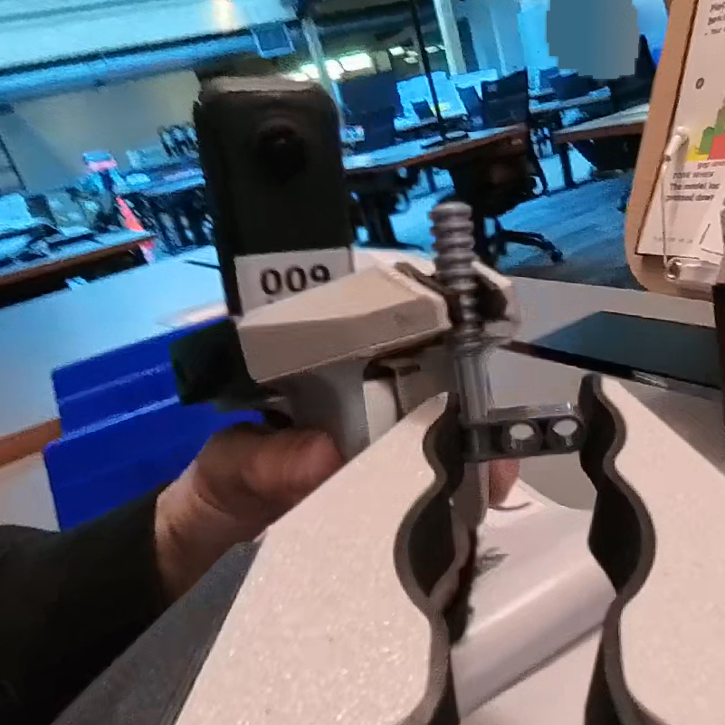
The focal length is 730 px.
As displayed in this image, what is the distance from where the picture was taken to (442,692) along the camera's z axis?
0.070 meters

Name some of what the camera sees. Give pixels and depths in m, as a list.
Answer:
- spring strut (456, 272): 0.125 m

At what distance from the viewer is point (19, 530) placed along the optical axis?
1.040ft

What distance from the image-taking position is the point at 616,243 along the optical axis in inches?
162.99

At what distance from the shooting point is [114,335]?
1.188 m

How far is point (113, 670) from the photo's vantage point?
0.079m
